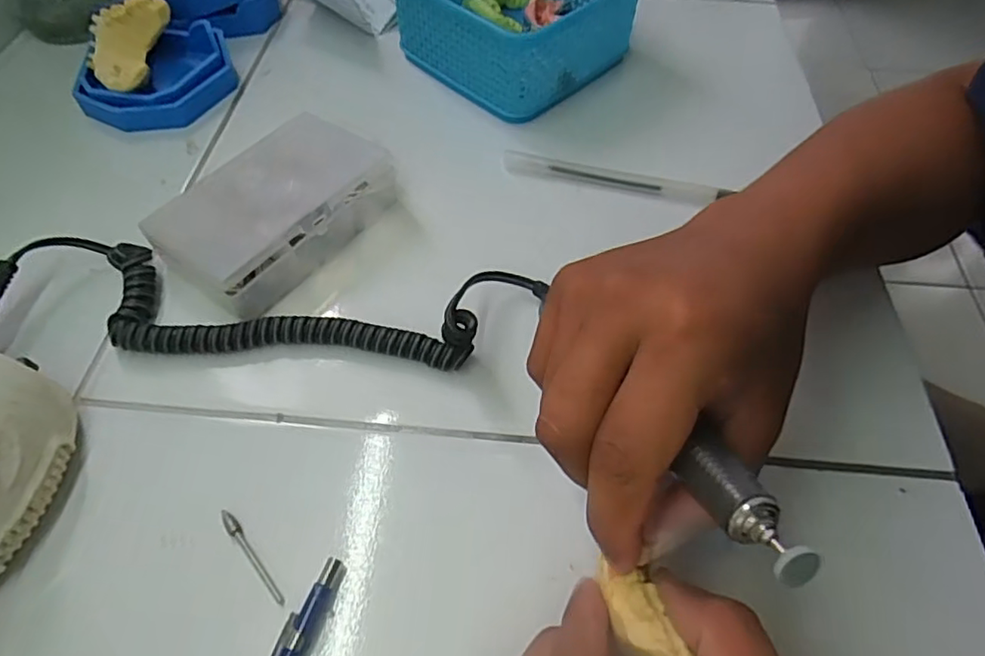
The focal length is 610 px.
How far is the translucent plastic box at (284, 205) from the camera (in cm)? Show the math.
Endpoints: (191, 283), (367, 139)
Real size ≈ 12.5 cm
Size in pixels = √((367 − 191)² + (283 − 139)²) = 227 px
Depth = focal length × real size / size in pixels = 610 × 12.5 / 227 = 33.6 cm
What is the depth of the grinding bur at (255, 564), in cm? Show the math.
Endpoints: (222, 510), (284, 608)
Real size ≈ 4.6 cm
Size in pixels = √((284 − 222)² + (608 − 510)²) = 116 px
Depth = focal length × real size / size in pixels = 610 × 4.6 / 116 = 24.2 cm
